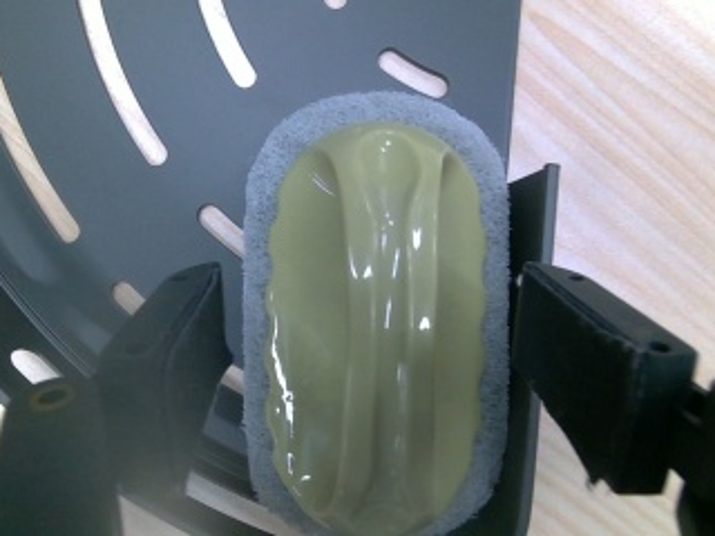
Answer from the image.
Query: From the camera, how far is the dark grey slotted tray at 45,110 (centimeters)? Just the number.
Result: 15.9
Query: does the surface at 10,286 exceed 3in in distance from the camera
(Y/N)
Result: Y.
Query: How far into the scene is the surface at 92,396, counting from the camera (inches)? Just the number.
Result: 2.5
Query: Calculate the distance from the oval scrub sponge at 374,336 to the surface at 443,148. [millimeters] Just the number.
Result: 45
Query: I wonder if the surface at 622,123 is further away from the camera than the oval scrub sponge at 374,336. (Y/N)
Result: Y.
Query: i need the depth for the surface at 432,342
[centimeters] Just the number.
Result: 9.8
